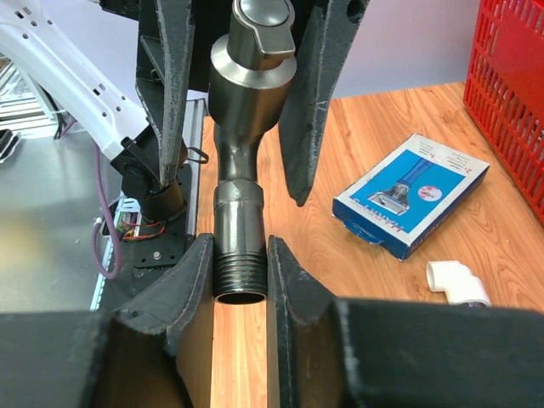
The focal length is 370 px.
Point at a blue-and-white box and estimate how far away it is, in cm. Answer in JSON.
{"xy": [396, 204], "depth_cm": 47.1}
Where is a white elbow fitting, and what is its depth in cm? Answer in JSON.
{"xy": [450, 280], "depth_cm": 38.7}
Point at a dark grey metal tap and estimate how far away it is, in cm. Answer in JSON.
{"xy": [253, 59], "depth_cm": 10.9}
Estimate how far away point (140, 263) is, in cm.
49.2
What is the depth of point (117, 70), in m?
0.711
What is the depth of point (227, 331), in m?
0.420
